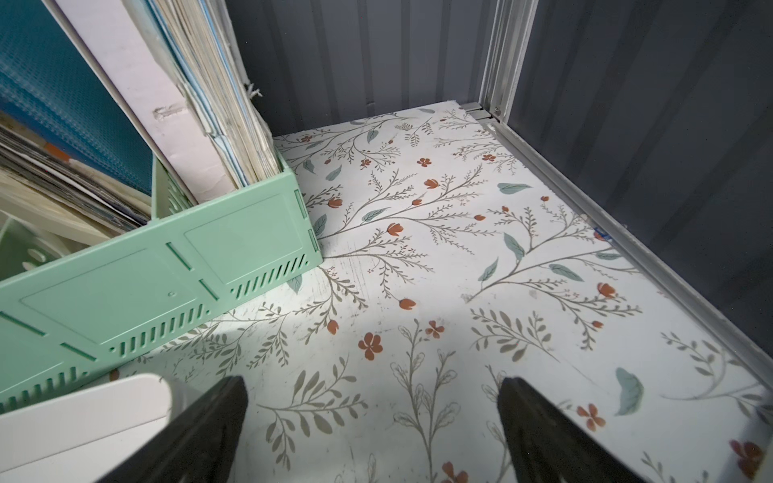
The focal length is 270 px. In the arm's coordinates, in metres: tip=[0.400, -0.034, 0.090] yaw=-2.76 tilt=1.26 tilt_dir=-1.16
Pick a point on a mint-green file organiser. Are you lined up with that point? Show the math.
Mint-green file organiser: at (168, 268)
Going straight down, the gripper lands at: (387, 444)
Gap right in the image ≈ -0.137 m
Gap up in the image ≈ 0.075 m
Image right, in the arm's axes = (cos(yaw), sin(yaw)) = (cos(-2.76), sin(-2.76)) = (-0.928, -0.372)
Image up, in the arm's axes = (-sin(yaw), cos(yaw)) = (0.372, -0.928)
Move = gap right × image right + gap up × image up = -0.137 × (-0.928, -0.372) + 0.075 × (0.372, -0.928) = (0.155, -0.019) m
Target = tip + move = (0.400, -0.034) + (0.155, -0.019) = (0.555, -0.053) m
Length of the move = √(0.155² + (-0.019)²) = 0.156 m
Lined up (within 0.02 m)? 0.156 ≥ 0.02, so no
